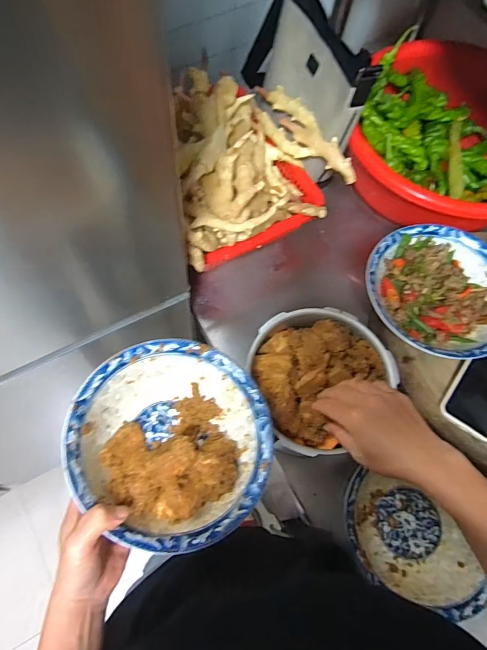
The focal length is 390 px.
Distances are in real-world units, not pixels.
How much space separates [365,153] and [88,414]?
590mm

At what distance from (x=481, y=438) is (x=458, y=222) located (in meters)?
0.374

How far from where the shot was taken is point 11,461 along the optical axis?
1.194 meters

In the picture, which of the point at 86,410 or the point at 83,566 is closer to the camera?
the point at 83,566

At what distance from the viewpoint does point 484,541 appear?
345 millimetres

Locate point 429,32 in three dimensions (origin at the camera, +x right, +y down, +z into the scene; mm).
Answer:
(438, -691, 968)

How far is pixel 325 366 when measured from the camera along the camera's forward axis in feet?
1.751

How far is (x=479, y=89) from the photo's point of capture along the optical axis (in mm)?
844

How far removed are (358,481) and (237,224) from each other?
387mm

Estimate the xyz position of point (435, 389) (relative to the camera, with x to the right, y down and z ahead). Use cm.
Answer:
(27.5, 9.4, 57.3)

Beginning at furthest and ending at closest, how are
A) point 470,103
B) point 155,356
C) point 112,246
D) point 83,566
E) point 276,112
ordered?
1. point 112,246
2. point 470,103
3. point 276,112
4. point 155,356
5. point 83,566

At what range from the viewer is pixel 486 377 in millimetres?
998

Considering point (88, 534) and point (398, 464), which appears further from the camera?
point (398, 464)

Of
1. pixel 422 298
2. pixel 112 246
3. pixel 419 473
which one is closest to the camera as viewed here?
pixel 419 473

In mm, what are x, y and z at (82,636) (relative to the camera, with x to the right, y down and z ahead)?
(-144, 278, 332)

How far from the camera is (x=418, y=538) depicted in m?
0.556

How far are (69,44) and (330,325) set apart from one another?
87.1 cm

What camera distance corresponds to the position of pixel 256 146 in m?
0.655

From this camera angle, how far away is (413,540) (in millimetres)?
554

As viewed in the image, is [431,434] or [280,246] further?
[280,246]

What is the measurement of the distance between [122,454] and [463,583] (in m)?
0.468

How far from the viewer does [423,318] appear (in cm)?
57.3

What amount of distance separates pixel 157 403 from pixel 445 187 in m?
0.627
